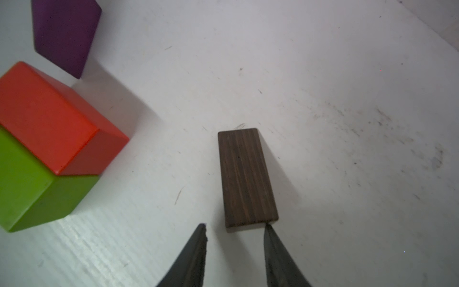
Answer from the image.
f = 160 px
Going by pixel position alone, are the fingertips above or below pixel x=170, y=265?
Above
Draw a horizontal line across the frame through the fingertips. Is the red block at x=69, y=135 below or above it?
Above
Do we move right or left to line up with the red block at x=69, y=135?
Left
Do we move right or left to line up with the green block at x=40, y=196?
Left
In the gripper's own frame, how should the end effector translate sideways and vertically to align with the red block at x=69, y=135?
8.4 centimeters to the left / 5.4 centimeters up
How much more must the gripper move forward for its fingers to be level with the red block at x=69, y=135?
About 1.2 centimeters
